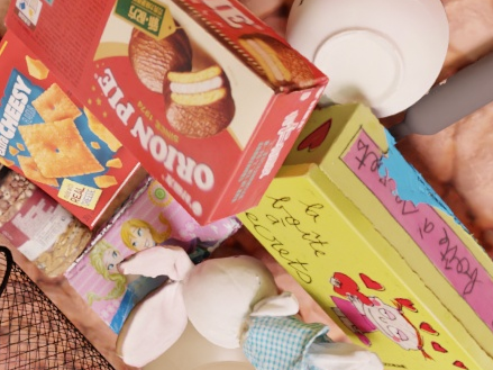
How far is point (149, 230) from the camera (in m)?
0.837
